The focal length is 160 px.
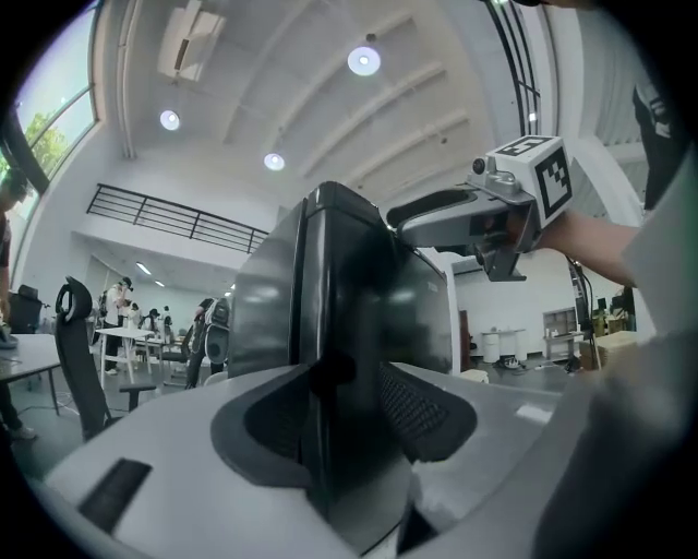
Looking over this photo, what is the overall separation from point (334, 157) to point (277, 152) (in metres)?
1.875

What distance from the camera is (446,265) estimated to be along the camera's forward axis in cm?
218.9

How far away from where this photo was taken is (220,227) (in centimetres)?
362.5

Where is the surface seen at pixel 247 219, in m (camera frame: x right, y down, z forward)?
(-2.923, -1.781, 4.190)

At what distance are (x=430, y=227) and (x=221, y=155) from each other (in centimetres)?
637.2

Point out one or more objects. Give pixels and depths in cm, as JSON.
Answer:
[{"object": "door", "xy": [327, 328], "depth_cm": 9.9}]

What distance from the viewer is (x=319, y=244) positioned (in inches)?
4.34

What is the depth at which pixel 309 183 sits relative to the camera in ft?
18.896

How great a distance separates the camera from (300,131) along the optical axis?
3.778m

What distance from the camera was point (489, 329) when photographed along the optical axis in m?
3.453

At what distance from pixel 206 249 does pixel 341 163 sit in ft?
16.098

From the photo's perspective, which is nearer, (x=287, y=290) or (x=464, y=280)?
(x=287, y=290)

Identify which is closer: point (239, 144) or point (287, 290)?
point (287, 290)

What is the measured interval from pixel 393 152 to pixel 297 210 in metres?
5.987

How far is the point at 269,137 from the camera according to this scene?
3672 mm

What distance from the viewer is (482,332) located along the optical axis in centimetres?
351.9

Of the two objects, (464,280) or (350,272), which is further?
(464,280)

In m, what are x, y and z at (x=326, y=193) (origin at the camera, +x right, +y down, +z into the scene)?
(-0.016, -0.066, 0.114)
